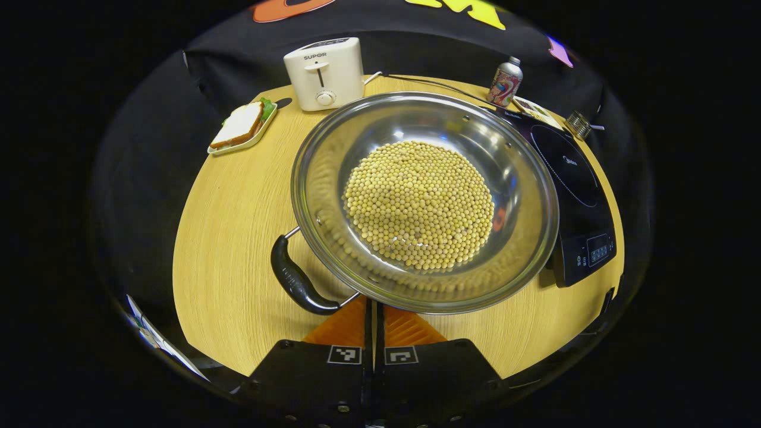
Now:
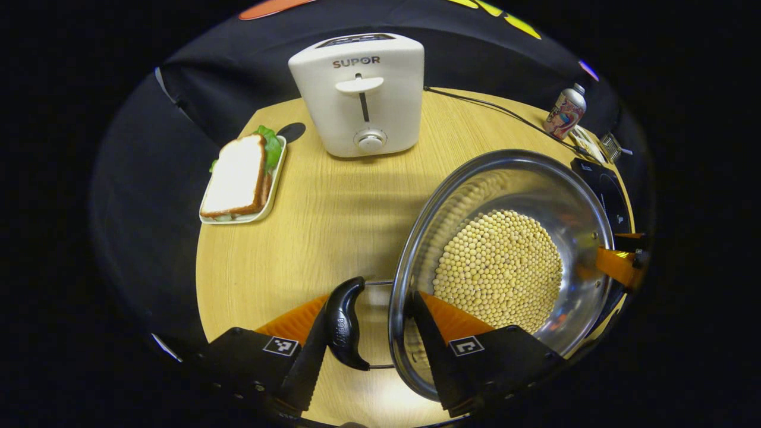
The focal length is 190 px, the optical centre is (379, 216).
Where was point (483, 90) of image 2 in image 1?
[439, 76]
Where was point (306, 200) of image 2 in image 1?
[281, 134]
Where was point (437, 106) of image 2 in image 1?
[388, 84]
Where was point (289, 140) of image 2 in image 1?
[279, 106]
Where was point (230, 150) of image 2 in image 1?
[238, 111]
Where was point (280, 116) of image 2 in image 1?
[277, 95]
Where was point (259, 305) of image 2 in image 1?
[230, 197]
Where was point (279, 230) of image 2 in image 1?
[259, 151]
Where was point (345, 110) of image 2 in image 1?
[309, 81]
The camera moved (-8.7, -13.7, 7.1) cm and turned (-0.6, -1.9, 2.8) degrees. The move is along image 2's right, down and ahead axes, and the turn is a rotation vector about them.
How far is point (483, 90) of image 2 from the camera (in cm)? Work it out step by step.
Match in image 1: (439, 76)
Lens distortion: too large to triangulate
Estimated depth ≈ 31.0 cm
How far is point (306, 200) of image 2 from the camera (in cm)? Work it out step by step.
Match in image 1: (281, 134)
Lens distortion: too large to triangulate
Estimated depth ≈ 20.8 cm
